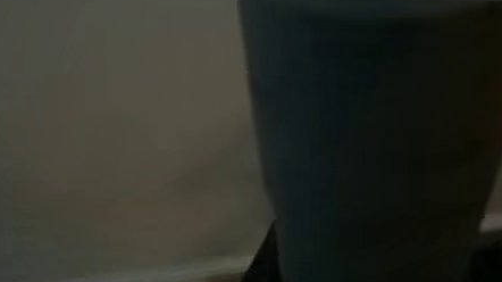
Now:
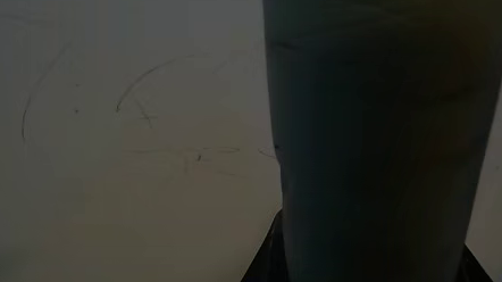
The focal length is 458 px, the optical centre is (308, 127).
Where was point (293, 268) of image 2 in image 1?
on the gripper
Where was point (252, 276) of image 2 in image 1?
on the gripper
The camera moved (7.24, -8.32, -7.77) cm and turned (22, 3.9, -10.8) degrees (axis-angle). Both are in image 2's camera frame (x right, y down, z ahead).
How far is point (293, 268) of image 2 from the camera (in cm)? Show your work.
Same point in image 1: it moves with the camera, so can't triangulate
Estimated depth: about 7.1 cm
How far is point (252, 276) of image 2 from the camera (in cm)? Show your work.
Same point in image 1: it moves with the camera, so can't triangulate
Estimated depth: about 7.4 cm
